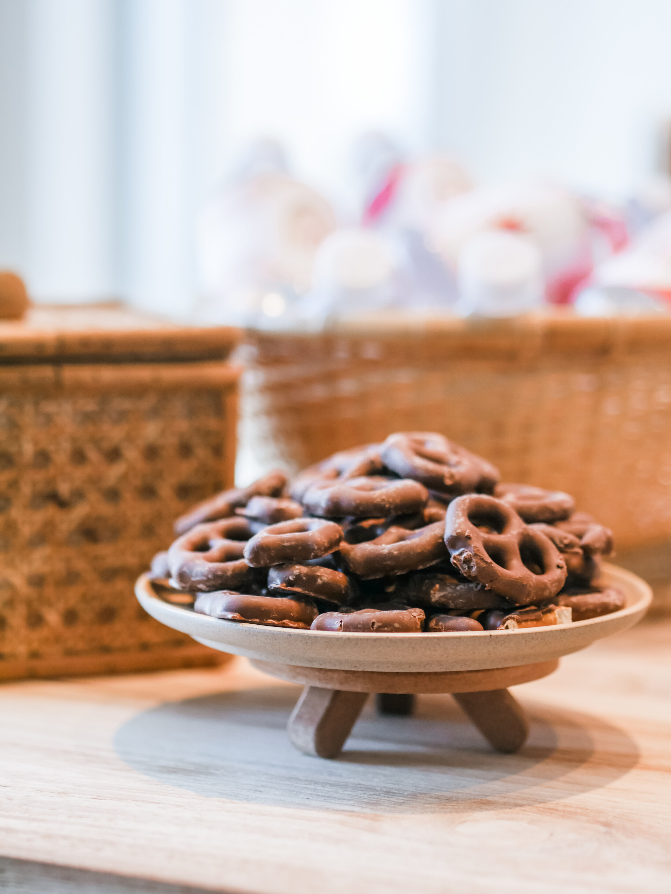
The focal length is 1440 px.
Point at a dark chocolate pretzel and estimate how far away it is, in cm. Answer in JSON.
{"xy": [364, 497], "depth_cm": 58.6}
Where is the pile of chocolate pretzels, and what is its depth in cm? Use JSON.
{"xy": [390, 546], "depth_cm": 57.1}
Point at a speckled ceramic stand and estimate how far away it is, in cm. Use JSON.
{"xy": [404, 665], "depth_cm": 55.6}
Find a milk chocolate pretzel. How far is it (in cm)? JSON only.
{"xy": [257, 609], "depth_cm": 56.4}
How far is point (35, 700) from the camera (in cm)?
70.3
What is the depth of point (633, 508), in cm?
87.4
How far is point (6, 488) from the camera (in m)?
0.708
